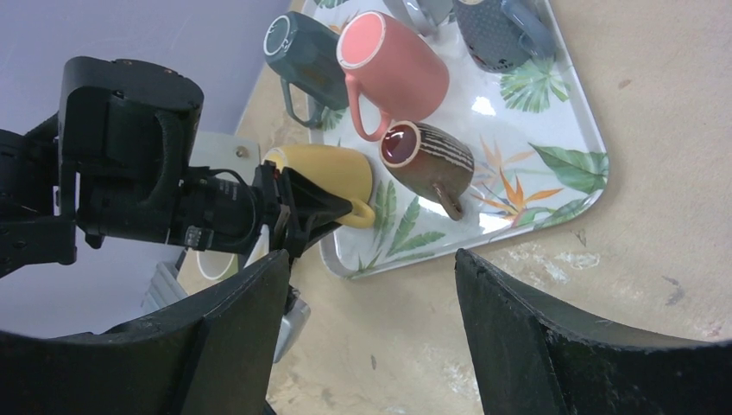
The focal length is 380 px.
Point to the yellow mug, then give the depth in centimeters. column 329, row 171, 36.9 centimetres
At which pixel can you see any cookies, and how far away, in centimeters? I'd need a view that shows the cookies, and this one doesn't.
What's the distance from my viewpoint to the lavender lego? The camera can't see the lavender lego from here.
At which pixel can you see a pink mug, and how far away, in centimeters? column 392, row 64, 34.1 centimetres
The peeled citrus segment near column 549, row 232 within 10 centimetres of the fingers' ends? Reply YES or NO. I can't spot any peeled citrus segment.
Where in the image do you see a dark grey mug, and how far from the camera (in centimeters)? column 306, row 52, 40.7 centimetres
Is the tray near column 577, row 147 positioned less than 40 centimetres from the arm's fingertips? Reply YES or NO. YES
